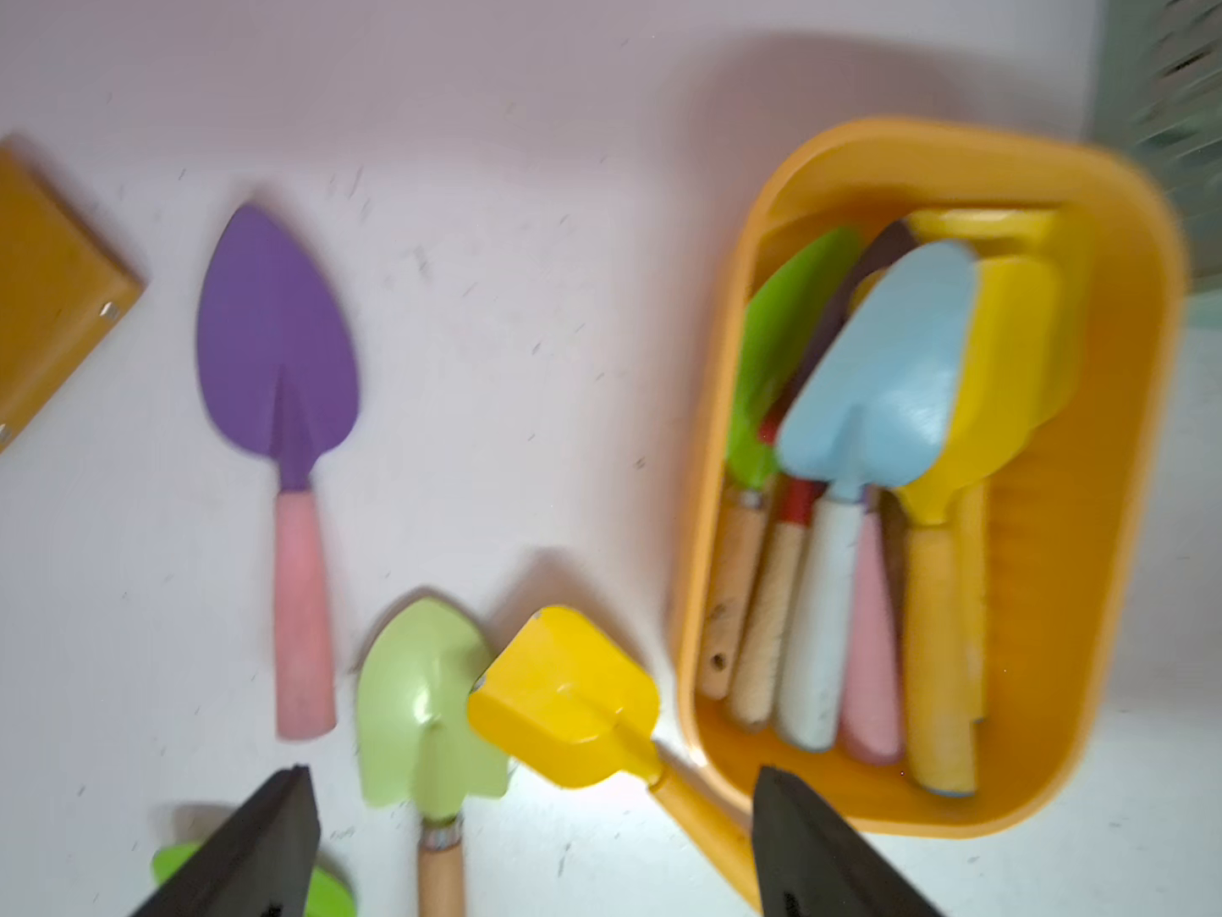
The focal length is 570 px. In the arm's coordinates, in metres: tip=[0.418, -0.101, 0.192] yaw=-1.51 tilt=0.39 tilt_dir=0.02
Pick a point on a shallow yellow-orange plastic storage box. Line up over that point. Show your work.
Shallow yellow-orange plastic storage box: at (1129, 424)
Going straight down, the gripper lands at: (522, 562)
Offset right in the picture ~ 0.228 m
Offset up in the picture ~ 0.060 m
Picture right, in the arm's axes = (cos(yaw), sin(yaw)) = (cos(-1.51), sin(-1.51)) = (0.061, -0.998)
Picture up, in the arm's axes = (-sin(yaw), cos(yaw)) = (0.998, 0.061)
Move = offset right * picture right + offset up * picture up = 0.228 * (0.061, -0.998) + 0.060 * (0.998, 0.061) = (0.074, -0.224) m
New position = tip + move = (0.418, -0.101) + (0.074, -0.224) = (0.492, -0.325) m
Length of the move = sqrt(0.074**2 + (-0.224)**2) = 0.236 m
Already lined up (within 0.02 m)? 0.236 >= 0.02, so no
